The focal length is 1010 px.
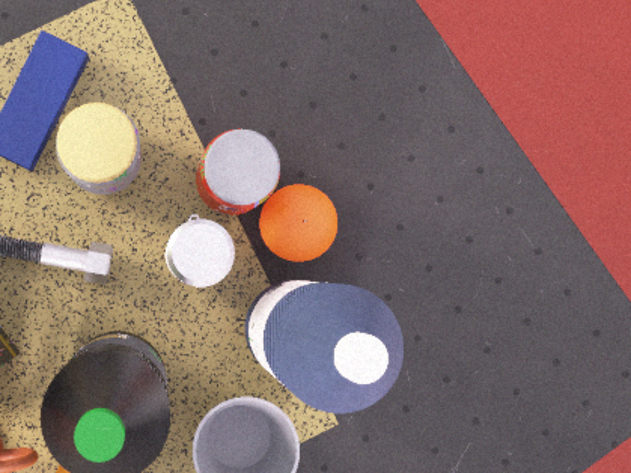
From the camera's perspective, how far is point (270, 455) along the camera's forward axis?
0.90 meters

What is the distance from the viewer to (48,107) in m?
0.87

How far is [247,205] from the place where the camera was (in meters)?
0.82

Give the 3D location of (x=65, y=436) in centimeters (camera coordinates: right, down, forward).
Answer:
(-15.9, 12.7, 63.1)

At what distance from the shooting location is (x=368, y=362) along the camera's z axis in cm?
62.1

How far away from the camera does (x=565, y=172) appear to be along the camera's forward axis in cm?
164.8

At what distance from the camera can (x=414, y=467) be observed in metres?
0.94

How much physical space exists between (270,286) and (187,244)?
146 millimetres

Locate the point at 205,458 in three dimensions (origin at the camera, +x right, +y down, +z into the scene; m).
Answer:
(-0.095, 0.193, 0.874)

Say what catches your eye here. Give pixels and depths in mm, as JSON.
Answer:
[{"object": "cup", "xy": [246, 451], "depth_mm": 913}, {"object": "can", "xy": [201, 253], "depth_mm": 783}, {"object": "bolt", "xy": [51, 255], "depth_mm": 870}, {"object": "bottle", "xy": [107, 408], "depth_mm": 611}]

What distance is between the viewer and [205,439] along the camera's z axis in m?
0.89

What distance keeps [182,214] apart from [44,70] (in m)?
0.18

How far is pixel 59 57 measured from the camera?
2.877 feet
